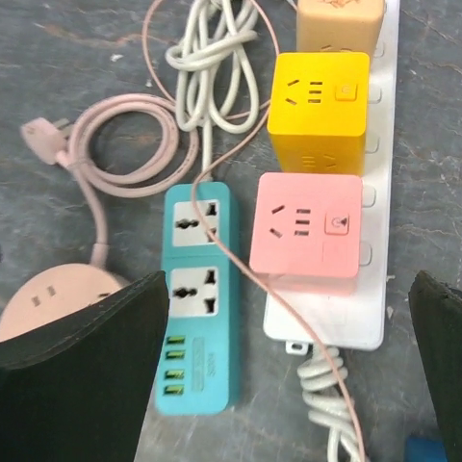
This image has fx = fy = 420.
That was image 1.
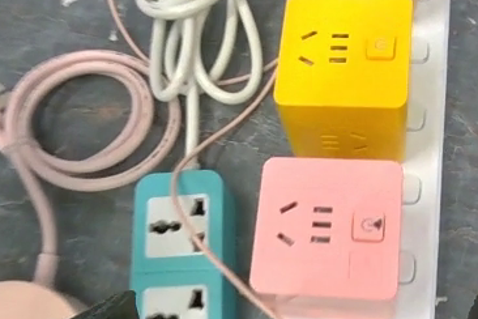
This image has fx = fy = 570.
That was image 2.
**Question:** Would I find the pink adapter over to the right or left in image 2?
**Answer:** Right

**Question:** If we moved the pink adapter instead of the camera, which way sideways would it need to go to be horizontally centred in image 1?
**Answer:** Left

